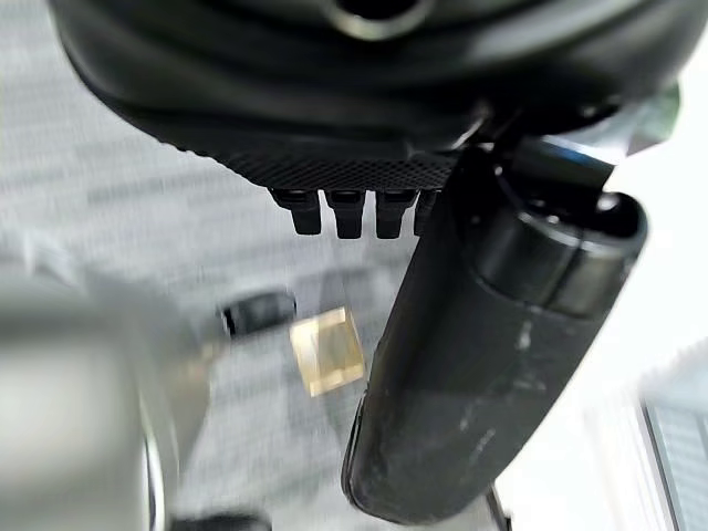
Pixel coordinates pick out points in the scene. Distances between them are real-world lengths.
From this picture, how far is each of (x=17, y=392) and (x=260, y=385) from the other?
0.49 meters

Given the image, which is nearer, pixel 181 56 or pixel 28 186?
pixel 181 56

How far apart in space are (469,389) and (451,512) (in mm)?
39

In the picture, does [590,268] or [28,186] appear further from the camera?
[28,186]

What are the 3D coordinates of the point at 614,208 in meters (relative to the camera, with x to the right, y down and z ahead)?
(0.037, -0.011, 0.051)

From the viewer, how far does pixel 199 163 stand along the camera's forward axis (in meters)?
0.62

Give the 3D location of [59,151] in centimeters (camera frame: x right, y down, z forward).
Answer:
(-53.8, -22.0, 57.4)

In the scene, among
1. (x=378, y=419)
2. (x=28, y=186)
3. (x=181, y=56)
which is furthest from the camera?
(x=28, y=186)

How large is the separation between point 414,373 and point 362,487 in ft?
0.14

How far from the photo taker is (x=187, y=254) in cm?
59.3

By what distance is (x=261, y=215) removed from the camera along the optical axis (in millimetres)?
628

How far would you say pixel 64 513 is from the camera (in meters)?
0.13

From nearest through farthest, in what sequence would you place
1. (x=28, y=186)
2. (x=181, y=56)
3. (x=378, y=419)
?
(x=181, y=56)
(x=378, y=419)
(x=28, y=186)

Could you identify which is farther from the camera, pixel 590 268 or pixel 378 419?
pixel 378 419

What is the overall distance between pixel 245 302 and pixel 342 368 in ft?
0.71

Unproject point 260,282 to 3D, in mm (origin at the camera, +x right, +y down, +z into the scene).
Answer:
(-202, 8, 614)

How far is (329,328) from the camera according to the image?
2.088 ft

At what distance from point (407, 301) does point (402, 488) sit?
45 mm

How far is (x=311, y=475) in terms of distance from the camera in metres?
0.61

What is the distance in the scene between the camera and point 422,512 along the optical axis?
0.259ft

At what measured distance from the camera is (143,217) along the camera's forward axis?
1.927 ft

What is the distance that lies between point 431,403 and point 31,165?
801mm

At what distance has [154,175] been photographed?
59.9 centimetres
